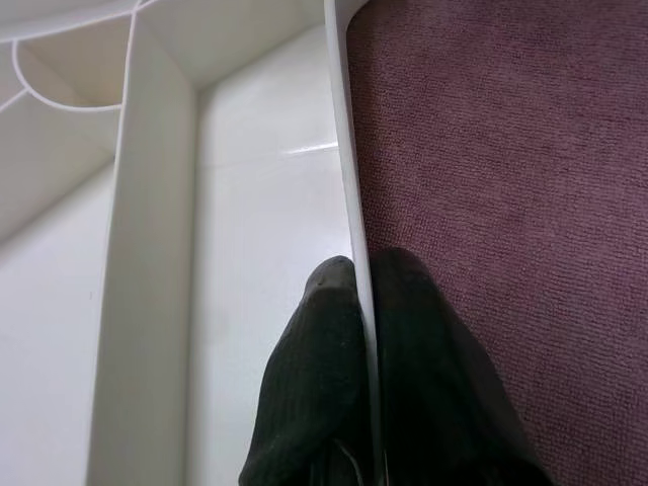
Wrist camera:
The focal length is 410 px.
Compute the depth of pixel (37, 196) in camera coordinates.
Its depth is about 0.160 meters.

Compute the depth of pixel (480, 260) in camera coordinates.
Its depth is about 0.112 meters.

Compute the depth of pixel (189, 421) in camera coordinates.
Its depth is about 0.120 meters.

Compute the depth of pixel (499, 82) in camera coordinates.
Its depth is about 0.126 meters.

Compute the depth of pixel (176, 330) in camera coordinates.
Its depth is about 0.126 meters.

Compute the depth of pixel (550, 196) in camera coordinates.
Its depth is about 0.112 meters.

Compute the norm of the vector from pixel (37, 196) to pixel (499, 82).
Roughly 0.174 meters.

